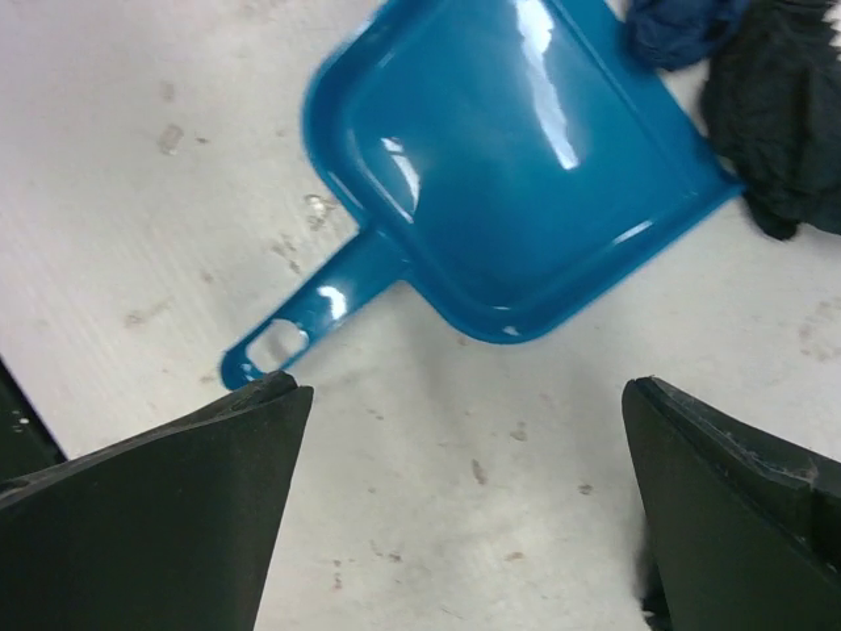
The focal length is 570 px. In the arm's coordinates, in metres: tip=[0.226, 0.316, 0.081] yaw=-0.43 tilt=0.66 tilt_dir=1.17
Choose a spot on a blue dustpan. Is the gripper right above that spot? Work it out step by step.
Blue dustpan: pixel (514, 161)
Where the gripper would land: (468, 330)
Error right in the picture ≈ 0.017 m
Error up in the picture ≈ 0.059 m
Picture right, in the arm's axes = (cos(yaw), sin(yaw)) = (cos(-0.43), sin(-0.43)) = (0.909, -0.417)
Picture up, in the arm's axes = (-sin(yaw), cos(yaw)) = (0.417, 0.909)
Move = error right × picture right + error up × picture up = 0.017 × (0.909, -0.417) + 0.059 × (0.417, 0.909) = (0.040, 0.047) m
Goal = tip + move = (0.226, 0.316) + (0.040, 0.047) = (0.266, 0.363) m
Length of the move = √(0.040² + 0.047²) = 0.062 m
Lined up (within 0.02 m)? 0.062 ≥ 0.02, so no
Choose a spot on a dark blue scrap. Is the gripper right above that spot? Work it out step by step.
Dark blue scrap: pixel (681, 29)
Where the gripper would land: (468, 330)
Error right in the picture ≈ 0.068 m
Error up in the picture ≈ 0.099 m
Picture right, in the arm's axes = (cos(yaw), sin(yaw)) = (cos(-0.43), sin(-0.43)) = (0.909, -0.417)
Picture up, in the arm's axes = (-sin(yaw), cos(yaw)) = (0.417, 0.909)
Move = error right × picture right + error up × picture up = 0.068 × (0.909, -0.417) + 0.099 × (0.417, 0.909) = (0.103, 0.062) m
Goal = tip + move = (0.226, 0.316) + (0.103, 0.062) = (0.329, 0.378) m
Length of the move = √(0.103² + 0.062²) = 0.120 m
Lined up (within 0.02 m)? 0.120 ≥ 0.02, so no
